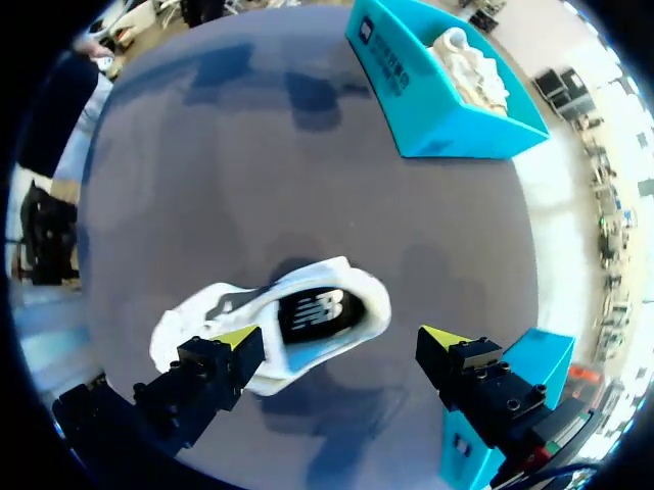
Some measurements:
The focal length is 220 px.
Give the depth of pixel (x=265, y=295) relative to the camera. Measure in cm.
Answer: 15.8 centimetres
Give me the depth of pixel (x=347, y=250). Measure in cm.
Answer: 26.9 centimetres
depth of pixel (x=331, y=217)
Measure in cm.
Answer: 26.8 centimetres
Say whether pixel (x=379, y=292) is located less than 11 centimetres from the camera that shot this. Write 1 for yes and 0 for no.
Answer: 0
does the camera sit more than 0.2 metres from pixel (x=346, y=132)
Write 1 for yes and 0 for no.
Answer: 1
